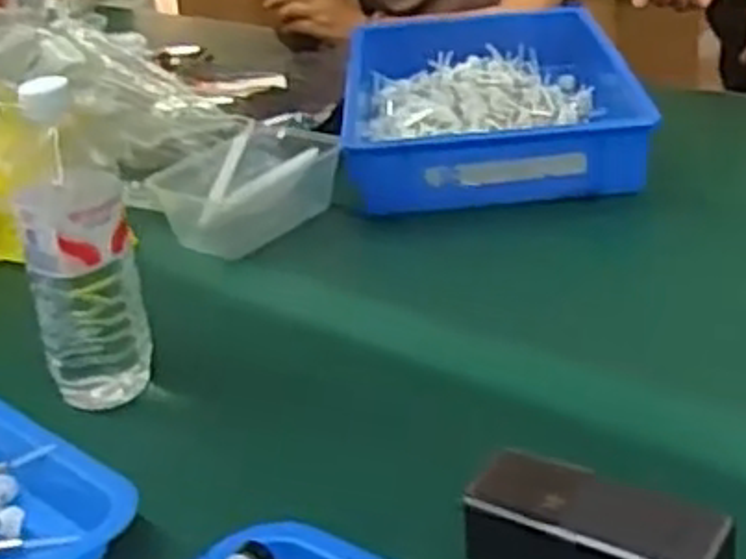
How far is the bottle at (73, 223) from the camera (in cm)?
75.0
